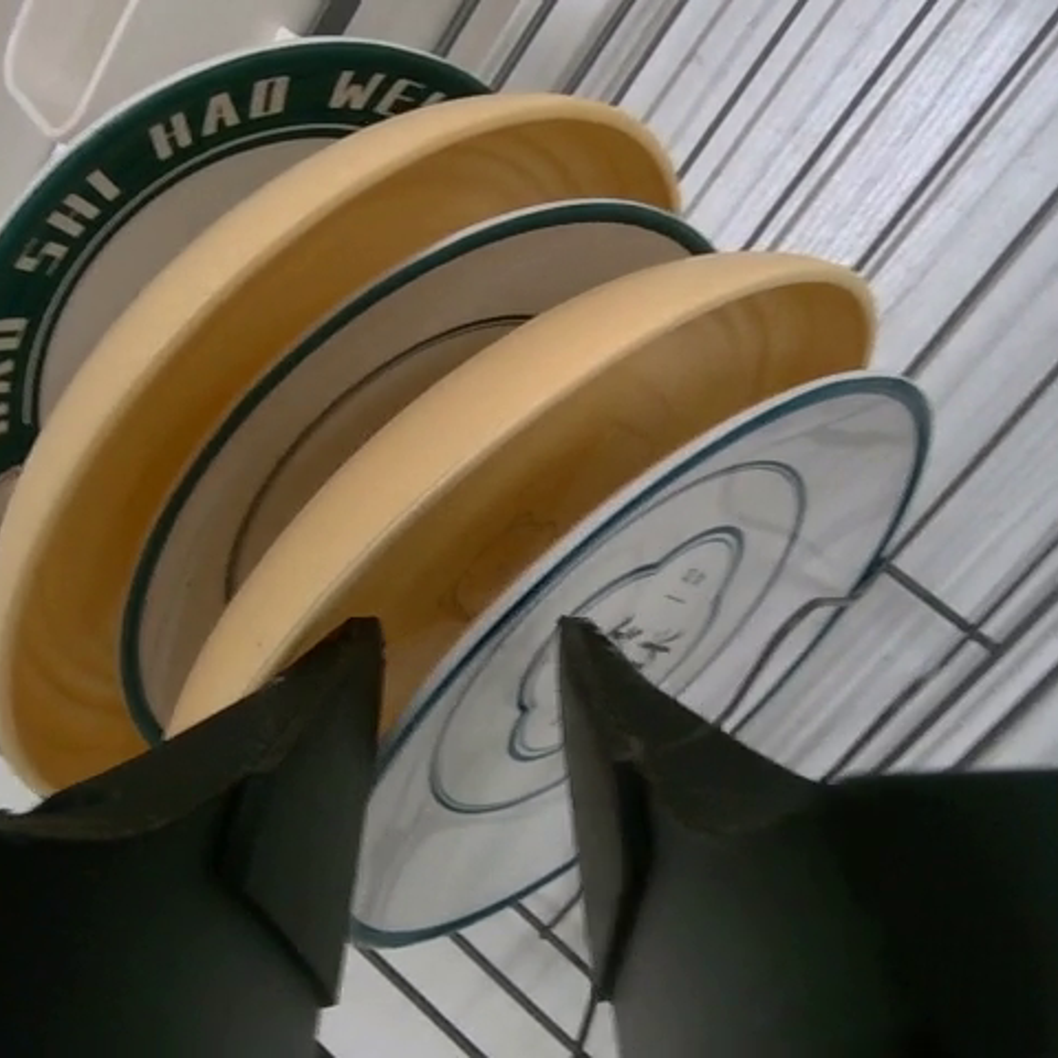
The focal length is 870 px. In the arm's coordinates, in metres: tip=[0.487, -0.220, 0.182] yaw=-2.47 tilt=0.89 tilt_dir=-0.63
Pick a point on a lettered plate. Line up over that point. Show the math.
Lettered plate: at (190, 148)
Going straight down, the gripper lands at: (627, 569)
Gap right in the image ≈ -0.050 m
Gap up in the image ≈ 0.088 m
Image right, in the arm's axes = (cos(yaw), sin(yaw)) = (cos(-2.47), sin(-2.47)) = (-0.783, -0.622)
Image up, in the arm's axes = (-sin(yaw), cos(yaw)) = (0.622, -0.783)
Move = gap right · image right + gap up · image up = -0.050 · (-0.783, -0.622) + 0.088 · (0.622, -0.783) = (0.094, -0.038) m
Goal = tip + move = (0.487, -0.220) + (0.094, -0.038) = (0.581, -0.258) m
Length of the move = √(0.094² + (-0.038)²) = 0.101 m
Lined up to begin with (within 0.02 m)? 0.101 ≥ 0.02, so no
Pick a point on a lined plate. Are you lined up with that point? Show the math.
Lined plate: at (195, 560)
Going straight down, the gripper lands at: (627, 569)
Gap right in the image ≈ -0.051 m
Gap up in the image ≈ 0.013 m
Image right, in the arm's axes = (cos(yaw), sin(yaw)) = (cos(-2.47), sin(-2.47)) = (-0.783, -0.622)
Image up, in the arm's axes = (-sin(yaw), cos(yaw)) = (0.622, -0.783)
Move = gap right · image right + gap up · image up = -0.051 · (-0.783, -0.622) + 0.013 · (0.622, -0.783) = (0.048, 0.022) m
Goal = tip + move = (0.487, -0.220) + (0.048, 0.022) = (0.535, -0.198) m
Length of the move = √(0.048² + 0.022²) = 0.053 m
Lined up (within 0.02 m)? 0.053 ≥ 0.02, so no
